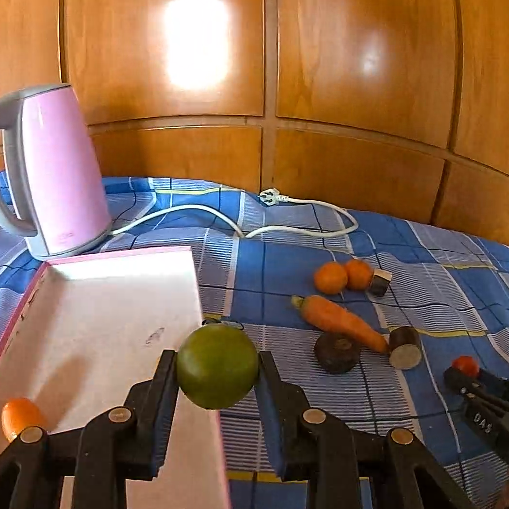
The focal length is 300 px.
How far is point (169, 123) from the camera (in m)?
0.47
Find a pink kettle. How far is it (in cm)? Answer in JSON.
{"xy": [49, 171], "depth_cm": 30.9}
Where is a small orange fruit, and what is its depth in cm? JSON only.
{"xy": [21, 418], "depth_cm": 15.7}
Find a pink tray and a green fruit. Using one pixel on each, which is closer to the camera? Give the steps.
Pink tray: pixel (102, 311), depth ≈ 28.9 cm
Green fruit: pixel (216, 365), depth ≈ 10.2 cm
Compare the depths: 10.2 < 28.9
Closer: green fruit
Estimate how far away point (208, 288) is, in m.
0.33
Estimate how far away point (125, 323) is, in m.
0.28
